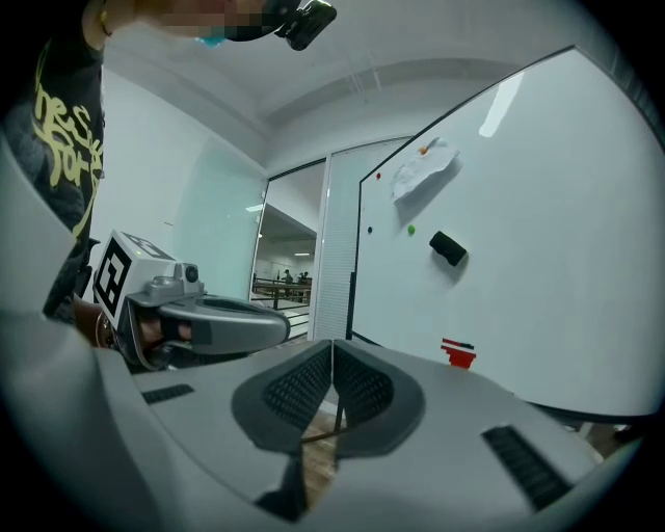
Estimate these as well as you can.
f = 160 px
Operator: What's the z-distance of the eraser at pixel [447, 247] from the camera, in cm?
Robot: 35.3 cm
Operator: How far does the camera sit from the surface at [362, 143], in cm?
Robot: 111.6 cm
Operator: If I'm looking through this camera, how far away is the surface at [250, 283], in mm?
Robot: 1378 mm
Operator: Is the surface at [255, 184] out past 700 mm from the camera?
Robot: yes
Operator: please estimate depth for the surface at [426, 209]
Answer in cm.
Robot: 45.5 cm
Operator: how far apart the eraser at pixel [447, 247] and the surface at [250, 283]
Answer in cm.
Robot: 149.9 cm
